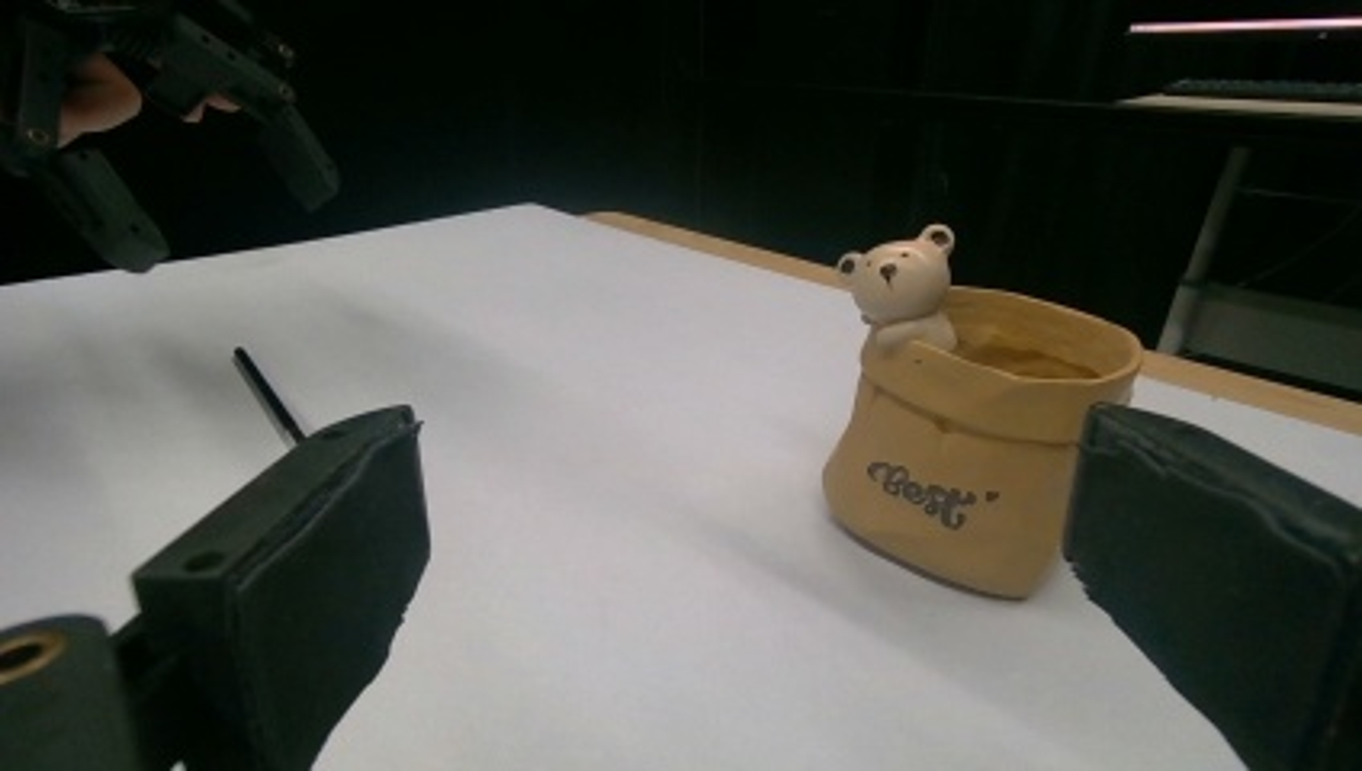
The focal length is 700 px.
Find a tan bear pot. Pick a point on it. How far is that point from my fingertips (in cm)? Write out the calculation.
Where the fingertips would meet: pixel (735, 425), depth ≈ 11.2 cm
Tan bear pot: pixel (949, 473), depth ≈ 20.6 cm
Forward = object depth - fingertip depth = 20.6 - 11.2 = 9.4 cm
Right of the fingertips ≈ 7.1 cm
Down from the fingertips ≈ 2.0 cm
Total distance = sqrt(forward^2 + right^2 + down^2) = sqrt(9.4^2 + 7.1^2 + 2.0^2) = 11.9 cm
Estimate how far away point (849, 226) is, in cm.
163.4
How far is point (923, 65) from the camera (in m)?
1.609
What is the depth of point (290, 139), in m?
0.319
